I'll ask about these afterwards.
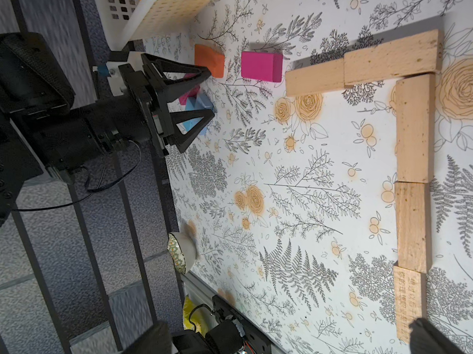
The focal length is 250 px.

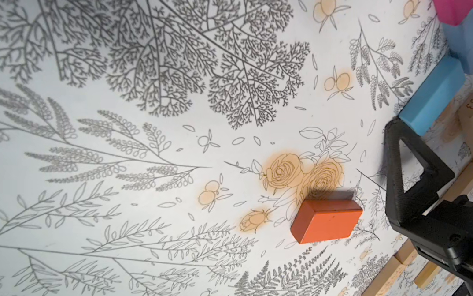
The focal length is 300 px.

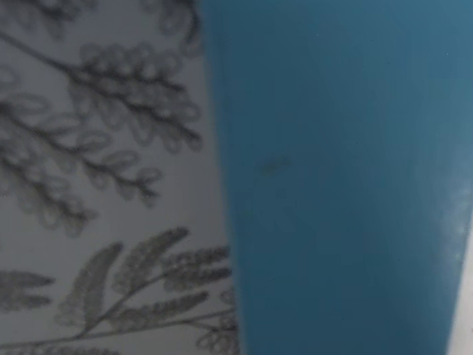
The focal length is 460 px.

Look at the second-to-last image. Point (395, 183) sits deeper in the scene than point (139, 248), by 4.5 cm.
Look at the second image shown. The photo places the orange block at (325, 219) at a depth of 22.0 cm.
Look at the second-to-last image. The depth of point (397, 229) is 23.6 cm.
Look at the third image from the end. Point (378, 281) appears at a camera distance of 23.8 cm.
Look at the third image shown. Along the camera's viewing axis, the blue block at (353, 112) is 4.5 cm out.
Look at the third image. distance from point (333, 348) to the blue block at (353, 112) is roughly 3.0 cm
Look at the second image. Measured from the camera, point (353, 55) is 17.2 cm away.
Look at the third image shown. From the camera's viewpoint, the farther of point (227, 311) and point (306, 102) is point (227, 311).
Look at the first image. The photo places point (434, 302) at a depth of 19.2 cm.
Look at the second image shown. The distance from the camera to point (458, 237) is 18.7 cm.
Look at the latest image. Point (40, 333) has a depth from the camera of 7.8 cm.
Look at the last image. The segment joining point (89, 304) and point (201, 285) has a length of 1.7 cm.
